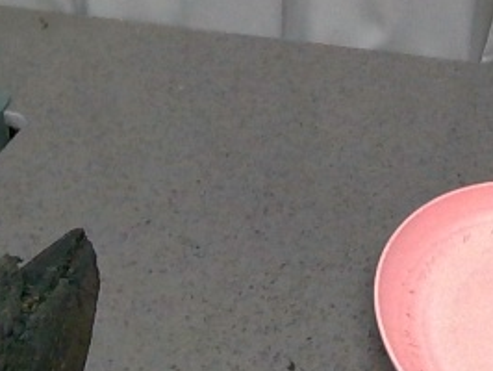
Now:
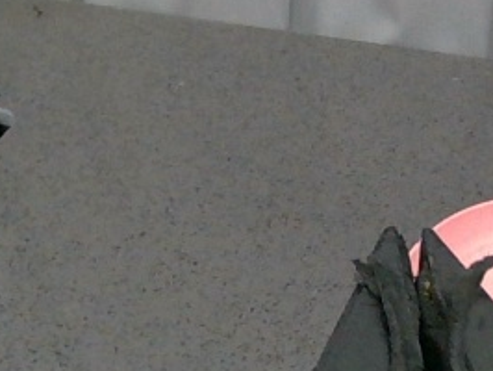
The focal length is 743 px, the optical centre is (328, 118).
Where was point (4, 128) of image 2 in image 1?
[15, 131]
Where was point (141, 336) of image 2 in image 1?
[149, 311]
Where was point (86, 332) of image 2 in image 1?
[98, 309]
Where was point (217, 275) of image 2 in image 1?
[218, 257]
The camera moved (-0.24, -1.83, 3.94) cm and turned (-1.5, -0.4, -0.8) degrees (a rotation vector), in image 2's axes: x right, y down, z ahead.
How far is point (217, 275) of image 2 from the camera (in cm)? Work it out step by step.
Same point in image 1: (218, 257)
Lens distortion: small
Corrected for the turn = (218, 257) rotated by (1.5, 0.4, 0.8) degrees = (222, 235)
Parallax in y = 235 - 275 = -40 px
Pixels from centre = 235 - 118 = 117 px
Depth = (focal length · move down - pixels from centre · move ahead) / parallax = (743 · (-1.83) - 117 · 3.94) / (-40) = (-1359.69 - 460.98) / (-40) = -1820.67 / (-40) = 45.5 cm
